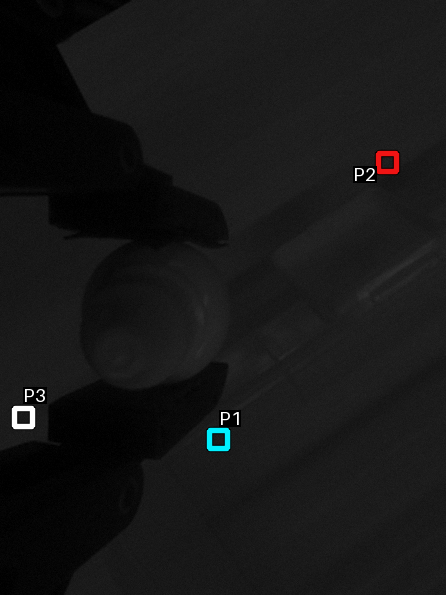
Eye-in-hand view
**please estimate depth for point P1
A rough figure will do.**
27 cm

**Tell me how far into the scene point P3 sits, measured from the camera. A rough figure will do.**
26 cm

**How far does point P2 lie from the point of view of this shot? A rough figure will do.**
26 cm

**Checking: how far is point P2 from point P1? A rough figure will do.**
21 cm

